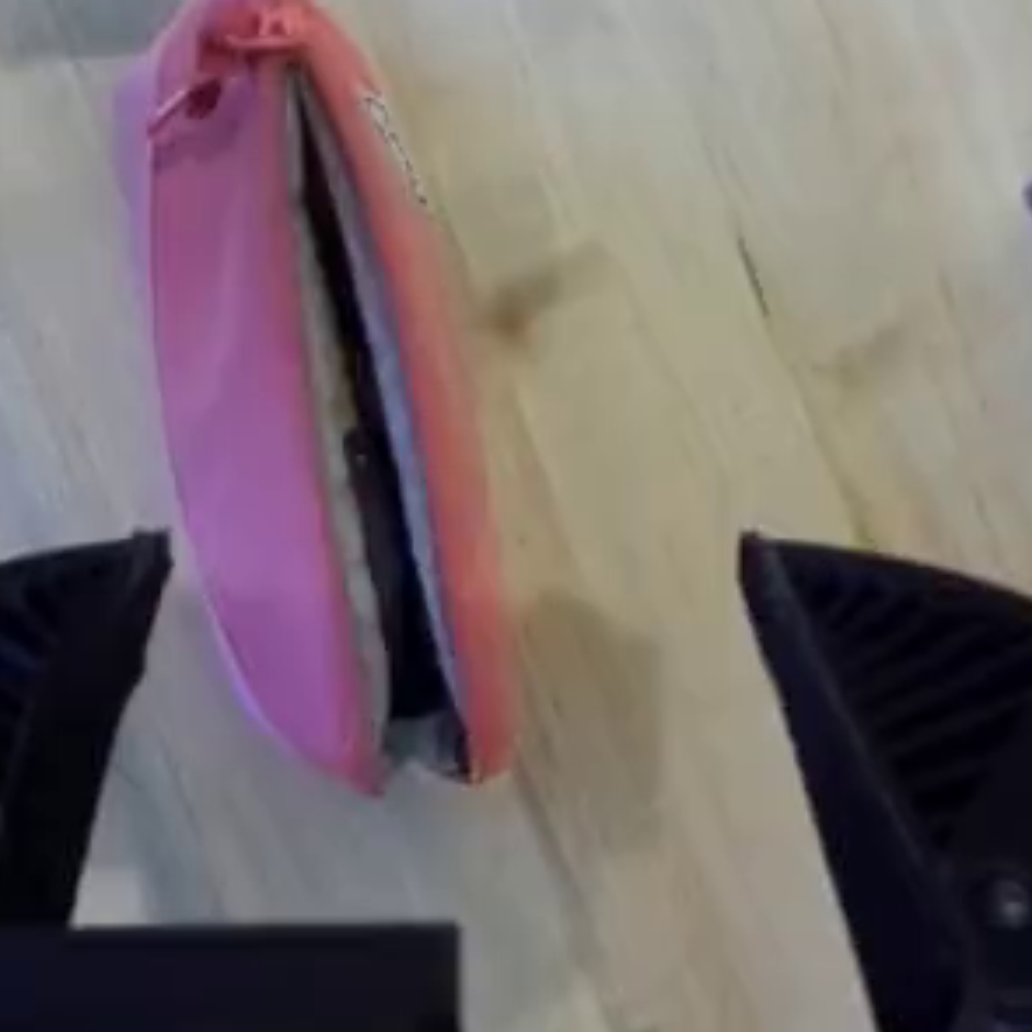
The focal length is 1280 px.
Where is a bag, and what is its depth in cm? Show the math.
Pixel: (323, 435)
Opposite edges: (161, 391), (457, 337)
Span in the image = √((457 − 161)² + (391 − 337)²) = 301 px
True span ≈ 7.6 cm
Depth = focal length × true span ÷ span in the image = 1280 × 7.6 ÷ 301 = 32.3 cm
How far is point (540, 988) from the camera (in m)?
0.40
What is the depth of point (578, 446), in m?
0.41
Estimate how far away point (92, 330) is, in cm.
38.4
